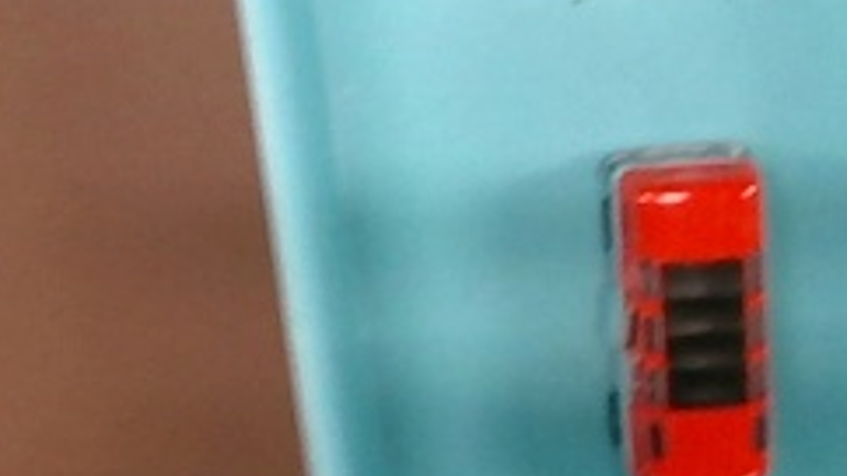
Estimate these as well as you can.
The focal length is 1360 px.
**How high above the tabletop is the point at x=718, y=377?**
Its height is 63 millimetres.

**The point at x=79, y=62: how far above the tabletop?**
Its height is 0 millimetres.

